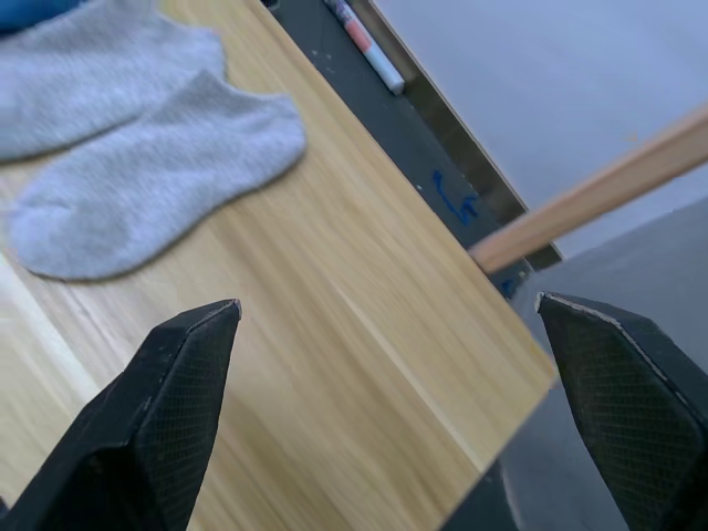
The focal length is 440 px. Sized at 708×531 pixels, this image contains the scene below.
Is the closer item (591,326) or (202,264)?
(591,326)

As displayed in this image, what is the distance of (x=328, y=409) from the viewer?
0.813 ft

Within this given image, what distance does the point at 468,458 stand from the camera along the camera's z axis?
0.26 meters

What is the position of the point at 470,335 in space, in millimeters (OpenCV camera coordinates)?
(82, 51, 305)

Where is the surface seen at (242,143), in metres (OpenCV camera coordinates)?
(-0.074, -0.080, 0.285)

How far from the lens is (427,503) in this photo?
242mm

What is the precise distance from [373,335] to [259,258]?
8.8 centimetres

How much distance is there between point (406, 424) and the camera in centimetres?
26.0

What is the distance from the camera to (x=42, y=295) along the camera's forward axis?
206 mm

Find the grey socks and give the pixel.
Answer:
(134, 188)

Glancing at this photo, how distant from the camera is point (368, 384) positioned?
263 mm

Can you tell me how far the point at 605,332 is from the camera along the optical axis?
7.8cm

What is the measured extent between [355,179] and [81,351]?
20.5 centimetres

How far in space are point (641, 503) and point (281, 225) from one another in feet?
0.80

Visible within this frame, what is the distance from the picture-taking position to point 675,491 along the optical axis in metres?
0.06

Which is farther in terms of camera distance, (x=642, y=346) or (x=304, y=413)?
(x=304, y=413)

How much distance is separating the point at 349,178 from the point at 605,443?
10.43 inches
